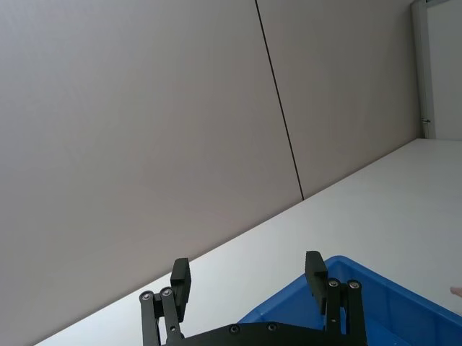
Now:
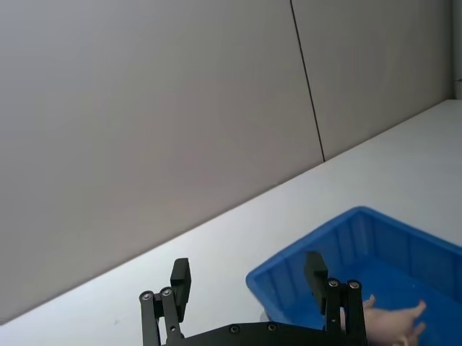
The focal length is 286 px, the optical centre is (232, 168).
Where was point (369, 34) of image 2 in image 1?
[342, 78]
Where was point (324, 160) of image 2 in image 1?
[303, 198]
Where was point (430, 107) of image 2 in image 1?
[401, 145]
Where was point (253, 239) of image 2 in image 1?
[230, 286]
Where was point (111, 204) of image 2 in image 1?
[80, 249]
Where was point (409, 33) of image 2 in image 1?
[378, 78]
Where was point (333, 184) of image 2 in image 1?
[312, 224]
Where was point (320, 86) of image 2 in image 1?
[297, 126]
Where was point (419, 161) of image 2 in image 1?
[393, 201]
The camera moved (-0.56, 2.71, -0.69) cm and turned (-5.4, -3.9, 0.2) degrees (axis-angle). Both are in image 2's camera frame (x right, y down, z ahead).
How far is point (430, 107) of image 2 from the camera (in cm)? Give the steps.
In image 1: (401, 145)
Lens distortion: small
With the camera's turn undone = (401, 145) rotated by (5.4, 3.9, -0.2) degrees = (431, 115)
Disparity in y = 115 - 107 = 8 px, too small to triangulate
Depth ≈ 75.5 cm
